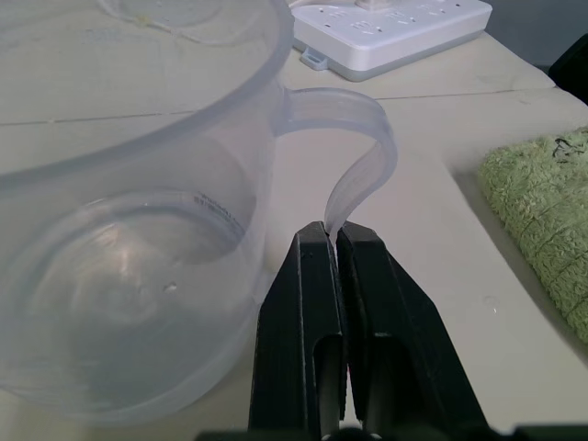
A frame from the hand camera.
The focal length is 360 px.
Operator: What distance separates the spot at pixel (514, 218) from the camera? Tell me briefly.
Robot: About 16.8 cm from the camera.
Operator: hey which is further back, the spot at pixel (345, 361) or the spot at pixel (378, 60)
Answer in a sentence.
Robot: That would be the spot at pixel (378, 60).
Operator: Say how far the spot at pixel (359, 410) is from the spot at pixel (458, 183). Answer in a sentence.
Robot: My estimate is 16.9 cm.
